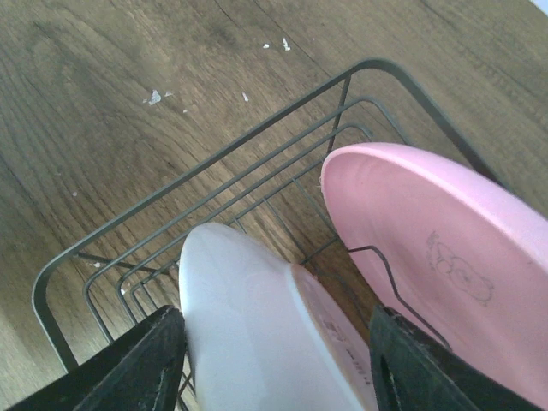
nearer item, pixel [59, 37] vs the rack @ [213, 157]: the rack @ [213, 157]
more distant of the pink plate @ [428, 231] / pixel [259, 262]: the pink plate @ [428, 231]
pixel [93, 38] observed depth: 0.33 meters
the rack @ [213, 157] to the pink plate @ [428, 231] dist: 0.13 meters
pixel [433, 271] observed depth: 0.21 meters
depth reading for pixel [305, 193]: 0.30 meters
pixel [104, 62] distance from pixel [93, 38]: 0.03 meters
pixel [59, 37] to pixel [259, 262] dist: 0.34 meters
